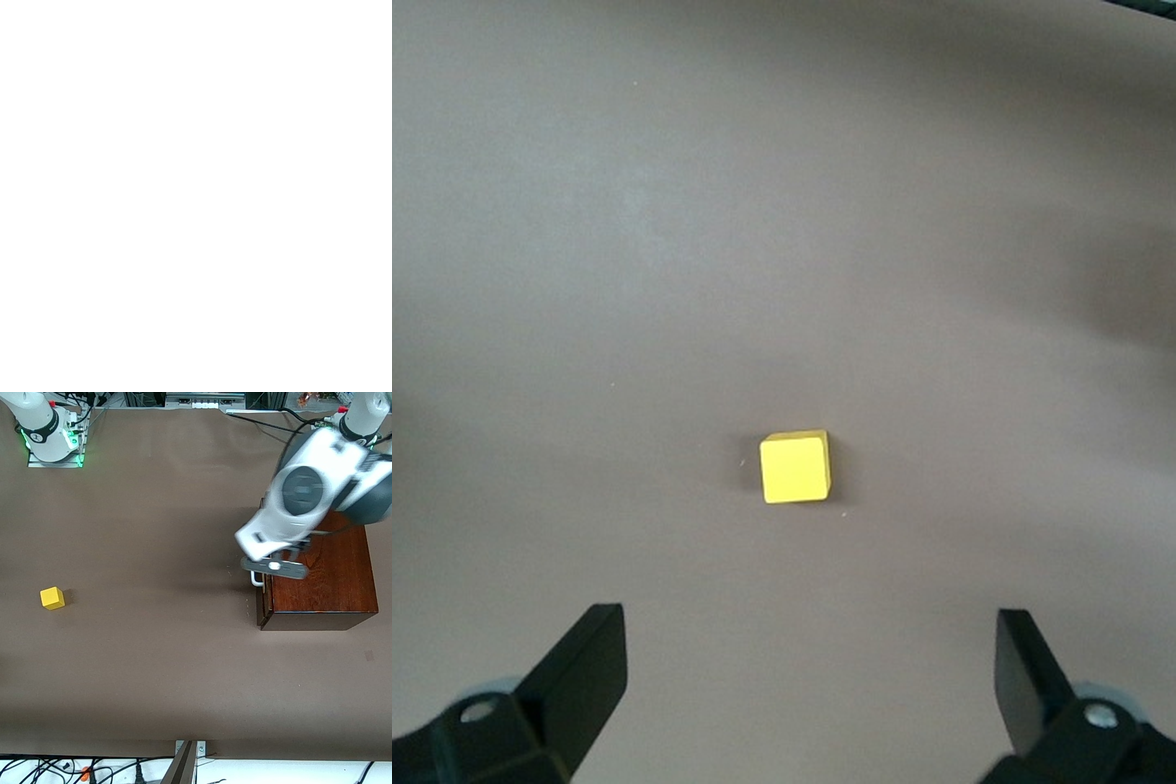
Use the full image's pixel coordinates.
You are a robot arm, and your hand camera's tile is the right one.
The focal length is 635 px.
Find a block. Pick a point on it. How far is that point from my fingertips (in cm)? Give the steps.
Where the fingertips would meet: pixel (816, 624), depth: about 16.4 cm
Block: pixel (797, 467), depth: about 49.4 cm
Forward = object depth - fingertip depth = 49.4 - 16.4 = 33.0 cm
Right of the fingertips: about -3.6 cm
Down from the fingertips: about -0.3 cm
Total distance = sqrt(forward^2 + right^2 + down^2) = sqrt(33.0^2 + (-3.6)^2 + (-0.3)^2) = 33.2 cm
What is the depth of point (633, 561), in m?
0.556
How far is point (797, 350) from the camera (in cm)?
53.9
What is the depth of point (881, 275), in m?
0.532
